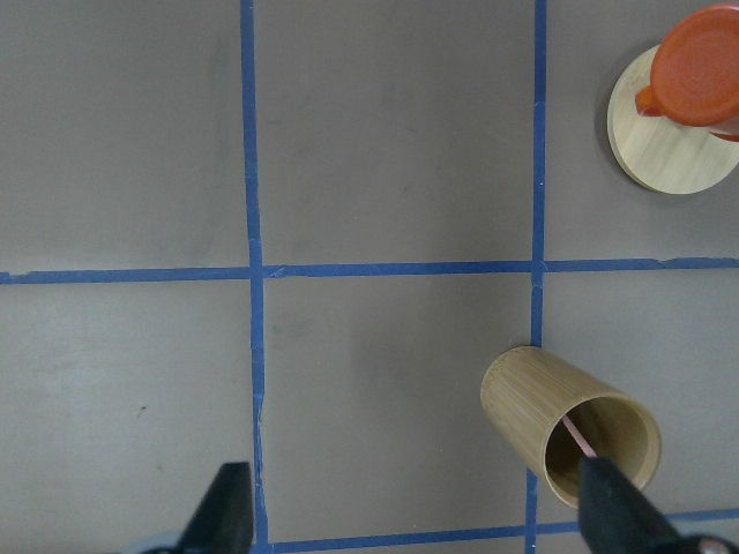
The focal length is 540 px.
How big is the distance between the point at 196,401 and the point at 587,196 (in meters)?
0.368

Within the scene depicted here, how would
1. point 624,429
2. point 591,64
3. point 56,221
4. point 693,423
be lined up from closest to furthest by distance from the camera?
point 624,429 → point 56,221 → point 591,64 → point 693,423

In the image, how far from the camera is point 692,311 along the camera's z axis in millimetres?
475

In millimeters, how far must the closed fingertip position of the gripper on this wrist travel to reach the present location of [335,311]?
289

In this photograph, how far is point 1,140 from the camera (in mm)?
406

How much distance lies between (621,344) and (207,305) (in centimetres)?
35.7

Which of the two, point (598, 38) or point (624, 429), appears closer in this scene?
point (624, 429)

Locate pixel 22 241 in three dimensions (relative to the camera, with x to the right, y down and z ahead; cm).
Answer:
(-27.1, -2.7, 41.6)

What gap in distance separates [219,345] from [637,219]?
1.210 ft

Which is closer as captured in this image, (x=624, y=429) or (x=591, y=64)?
(x=624, y=429)

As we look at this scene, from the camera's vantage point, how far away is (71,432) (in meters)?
0.435

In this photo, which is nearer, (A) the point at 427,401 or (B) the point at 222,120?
(B) the point at 222,120

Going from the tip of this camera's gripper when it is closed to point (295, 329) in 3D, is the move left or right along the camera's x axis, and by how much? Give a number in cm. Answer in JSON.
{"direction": "left", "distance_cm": 7.5}

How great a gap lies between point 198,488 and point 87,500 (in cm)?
9.0

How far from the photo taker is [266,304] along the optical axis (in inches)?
17.28

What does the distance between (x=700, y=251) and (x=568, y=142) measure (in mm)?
155

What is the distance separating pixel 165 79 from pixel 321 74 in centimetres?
12.0

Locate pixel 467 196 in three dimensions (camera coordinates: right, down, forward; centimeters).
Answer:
(7.9, -6.7, 44.5)

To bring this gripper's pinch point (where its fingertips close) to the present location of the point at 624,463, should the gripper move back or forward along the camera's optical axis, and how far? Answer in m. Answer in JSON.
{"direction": "forward", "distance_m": 0.211}

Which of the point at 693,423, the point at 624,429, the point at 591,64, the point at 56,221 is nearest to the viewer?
the point at 624,429

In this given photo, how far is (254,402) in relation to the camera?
0.447 metres

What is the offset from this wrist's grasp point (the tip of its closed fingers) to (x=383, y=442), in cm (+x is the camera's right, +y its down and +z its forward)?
(-0.1, 8.4, 30.1)

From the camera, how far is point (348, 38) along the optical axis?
0.422m

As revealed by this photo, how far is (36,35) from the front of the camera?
401 mm

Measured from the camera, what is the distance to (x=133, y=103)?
412mm

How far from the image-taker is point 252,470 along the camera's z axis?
0.453 m

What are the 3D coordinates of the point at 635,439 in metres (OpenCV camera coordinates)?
(0.179, 0.110, 0.365)
